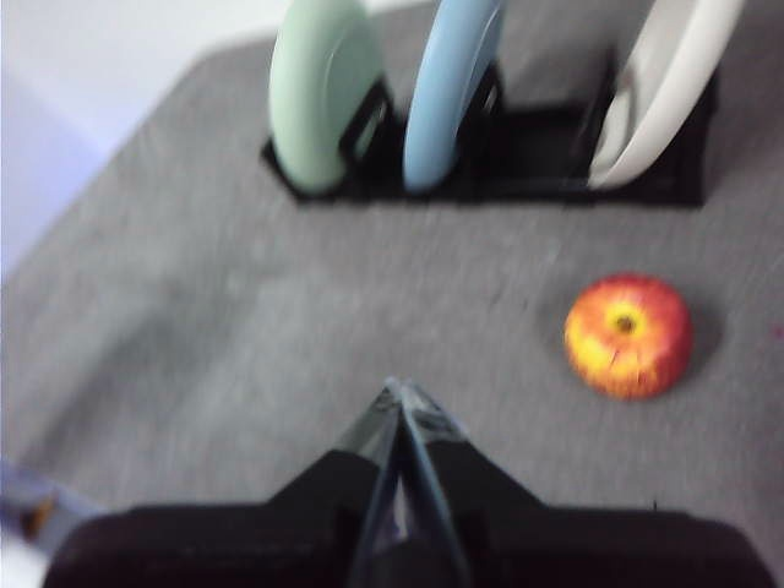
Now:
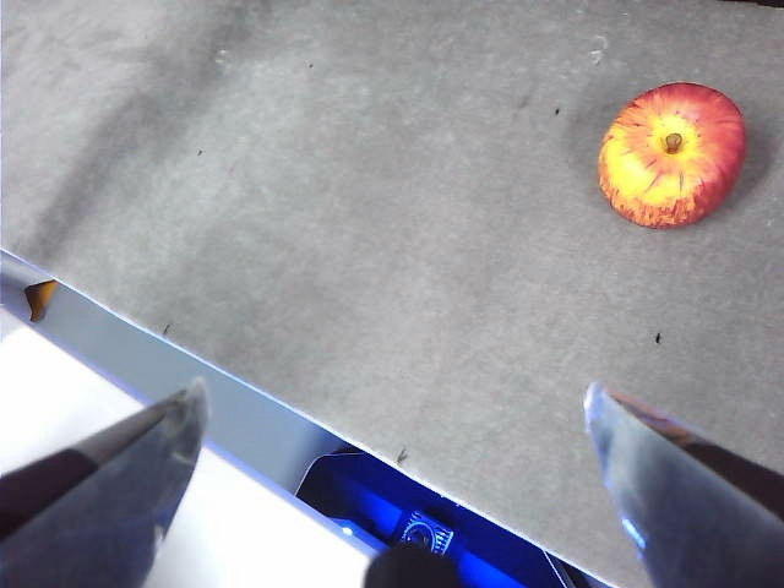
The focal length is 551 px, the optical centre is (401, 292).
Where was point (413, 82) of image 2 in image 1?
[398, 289]
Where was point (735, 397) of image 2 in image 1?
hidden
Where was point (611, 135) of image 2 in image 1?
[571, 320]
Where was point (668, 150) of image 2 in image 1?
[621, 330]
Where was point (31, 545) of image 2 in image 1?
on the gripper
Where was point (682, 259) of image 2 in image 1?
[661, 427]
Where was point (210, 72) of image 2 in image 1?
[220, 293]
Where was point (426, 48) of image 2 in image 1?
[408, 261]
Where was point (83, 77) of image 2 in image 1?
[104, 304]
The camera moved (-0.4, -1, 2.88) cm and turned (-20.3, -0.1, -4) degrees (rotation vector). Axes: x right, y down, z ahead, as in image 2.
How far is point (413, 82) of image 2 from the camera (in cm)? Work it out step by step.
In image 1: (398, 289)
Lens distortion: small
With the camera's turn undone = (398, 289) rotated by (20.3, 0.1, 4) degrees = (406, 85)
Shift in x = 406 - 413 = -7 px, too small to triangulate
Depth ≈ 42.3 cm
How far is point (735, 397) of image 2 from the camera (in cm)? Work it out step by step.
In image 1: hidden, so can't triangulate
Depth ≈ 28.5 cm
